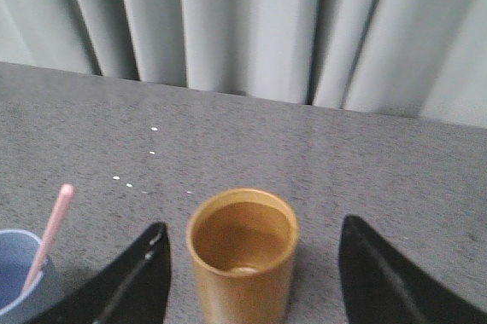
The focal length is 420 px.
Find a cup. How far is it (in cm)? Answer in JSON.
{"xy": [242, 233], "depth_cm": 36.0}
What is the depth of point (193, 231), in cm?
31.4
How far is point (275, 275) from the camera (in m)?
0.299
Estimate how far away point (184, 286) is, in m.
0.416
